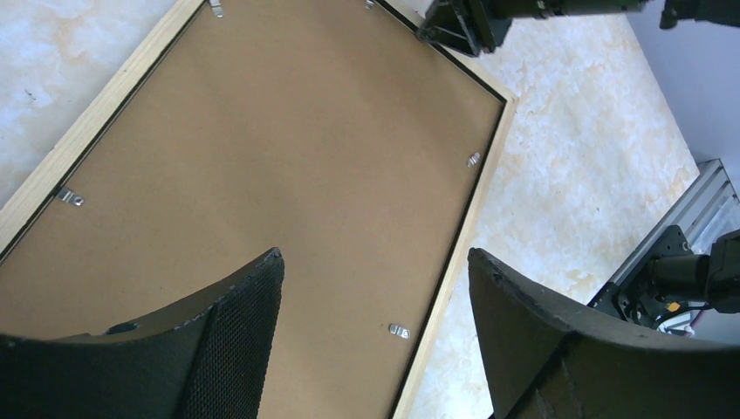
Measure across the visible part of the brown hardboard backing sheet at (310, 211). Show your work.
Actual span ≈ 31.6 cm
Endpoints: (100, 139), (445, 258)
Span in pixels = √((445 - 100)² + (258 - 139)²) = 365 px
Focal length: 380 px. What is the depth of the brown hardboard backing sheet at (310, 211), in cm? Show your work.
Depth = focal length × actual span / span in pixels = 380 × 31.6 / 365 = 32.9 cm
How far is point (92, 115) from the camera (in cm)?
27.8
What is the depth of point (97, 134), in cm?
27.7
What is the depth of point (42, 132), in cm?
26.6
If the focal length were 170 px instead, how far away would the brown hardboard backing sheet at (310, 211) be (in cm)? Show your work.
Depth = focal length × actual span / span in pixels = 170 × 31.6 / 365 = 14.7 cm
